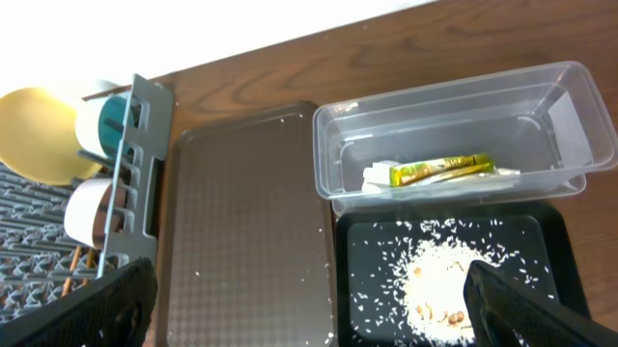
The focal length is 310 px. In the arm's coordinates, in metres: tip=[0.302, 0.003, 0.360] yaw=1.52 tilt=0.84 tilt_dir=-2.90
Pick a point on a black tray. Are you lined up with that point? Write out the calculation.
Black tray: pixel (542, 244)
Where the gripper would land, going straight down: (390, 291)
Error right in the image ~ 0.186 m
Error up in the image ~ 0.056 m
Image right, in the arm's axes = (cos(yaw), sin(yaw)) = (cos(1.52), sin(1.52)) = (0.051, 0.999)
Image up, in the arm's axes = (-sin(yaw), cos(yaw)) = (-0.999, 0.051)
Move = error right * image right + error up * image up = 0.186 * (0.051, 0.999) + 0.056 * (-0.999, 0.051) = (-0.046, 0.189) m
New position = tip + move = (0.302, 0.003) + (-0.046, 0.189) = (0.256, 0.192) m
Distance to move = sqrt((-0.046)**2 + 0.189**2) = 0.195 m
Lined up (within 0.02 m)? 0.195 >= 0.02, so no
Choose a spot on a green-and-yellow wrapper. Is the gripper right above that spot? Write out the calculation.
Green-and-yellow wrapper: pixel (408, 173)
Where the gripper would land, going straight down: (390, 291)
Error right in the image ~ 0.039 m
Error up in the image ~ 0.151 m
Image right, in the arm's axes = (cos(yaw), sin(yaw)) = (cos(1.52), sin(1.52)) = (0.051, 0.999)
Image up, in the arm's axes = (-sin(yaw), cos(yaw)) = (-0.999, 0.051)
Move = error right * image right + error up * image up = 0.039 * (0.051, 0.999) + 0.151 * (-0.999, 0.051) = (-0.149, 0.047) m
New position = tip + move = (0.302, 0.003) + (-0.149, 0.047) = (0.153, 0.050) m
Distance to move = sqrt((-0.149)**2 + 0.047**2) = 0.156 m
Lined up (within 0.02 m)? 0.156 >= 0.02, so no
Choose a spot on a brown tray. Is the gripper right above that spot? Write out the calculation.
Brown tray: pixel (245, 295)
Where the gripper would land, going straight down: (390, 291)
Error right in the image ~ -0.215 m
Error up in the image ~ -0.006 m
Image right, in the arm's axes = (cos(yaw), sin(yaw)) = (cos(1.52), sin(1.52)) = (0.051, 0.999)
Image up, in the arm's axes = (-sin(yaw), cos(yaw)) = (-0.999, 0.051)
Move = error right * image right + error up * image up = -0.215 * (0.051, 0.999) + (-0.006) * (-0.999, 0.051) = (-0.005, -0.215) m
New position = tip + move = (0.302, 0.003) + (-0.005, -0.215) = (0.297, -0.212) m
Distance to move = sqrt((-0.005)**2 + (-0.215)**2) = 0.215 m
Lined up (within 0.02 m)? 0.215 >= 0.02, so no
